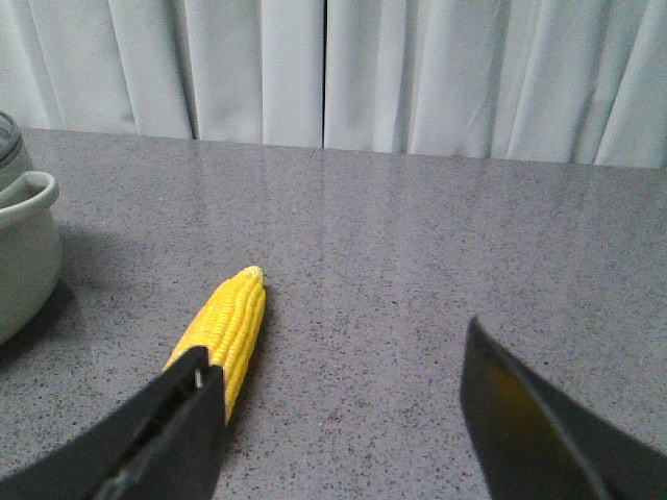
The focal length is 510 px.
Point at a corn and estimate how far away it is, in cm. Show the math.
Location: (225, 327)
Edges: (190, 325), (254, 348)
Span in the image = sqrt((254 - 190)**2 + (348 - 325)**2) = 68 px
Real span ~ 4.7 cm
Distance = focal length * real span / span in the image = 510 * 4.7 / 68 = 35.2 cm
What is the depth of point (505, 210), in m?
0.608
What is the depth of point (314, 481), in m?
0.302
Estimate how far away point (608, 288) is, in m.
0.480
